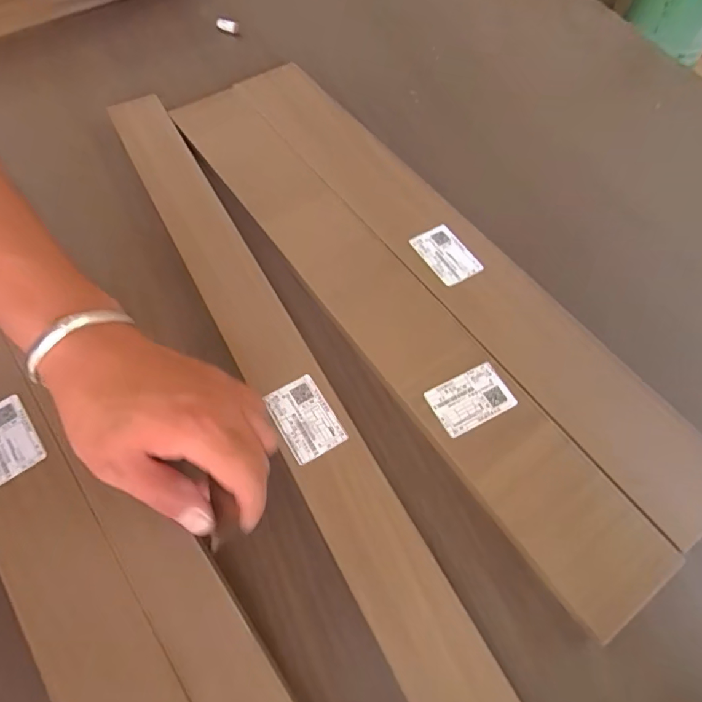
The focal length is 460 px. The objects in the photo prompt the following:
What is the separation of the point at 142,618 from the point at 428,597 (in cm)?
17.3

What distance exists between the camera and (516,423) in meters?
0.341

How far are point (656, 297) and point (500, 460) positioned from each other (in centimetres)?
42.0

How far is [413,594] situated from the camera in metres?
0.285

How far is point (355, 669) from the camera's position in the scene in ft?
0.931

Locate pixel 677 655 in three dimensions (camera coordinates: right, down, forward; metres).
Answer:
(0.205, 0.191, 0.283)

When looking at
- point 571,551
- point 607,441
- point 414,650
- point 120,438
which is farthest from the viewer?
point 607,441

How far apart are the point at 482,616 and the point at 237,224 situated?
372 mm

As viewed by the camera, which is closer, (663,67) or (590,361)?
(590,361)

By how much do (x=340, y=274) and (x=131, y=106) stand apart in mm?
307

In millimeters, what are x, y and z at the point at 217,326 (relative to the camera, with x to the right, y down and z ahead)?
(-106, -19, 372)

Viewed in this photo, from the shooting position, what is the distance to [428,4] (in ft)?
2.487

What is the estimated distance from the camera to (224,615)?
0.896 feet

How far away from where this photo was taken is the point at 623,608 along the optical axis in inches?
11.09

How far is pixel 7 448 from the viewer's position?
0.324 m

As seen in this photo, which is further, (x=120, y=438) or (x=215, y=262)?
(x=215, y=262)

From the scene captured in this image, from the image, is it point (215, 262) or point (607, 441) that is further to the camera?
point (215, 262)

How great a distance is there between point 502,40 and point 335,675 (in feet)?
2.511

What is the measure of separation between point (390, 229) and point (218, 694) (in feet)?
1.205

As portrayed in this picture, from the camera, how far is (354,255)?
41.5 centimetres

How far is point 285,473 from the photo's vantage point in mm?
322

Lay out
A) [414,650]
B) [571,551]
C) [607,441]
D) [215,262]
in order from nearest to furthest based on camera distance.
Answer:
[414,650] → [571,551] → [607,441] → [215,262]

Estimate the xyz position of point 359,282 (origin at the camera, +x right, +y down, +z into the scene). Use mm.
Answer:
(8, -59, 401)
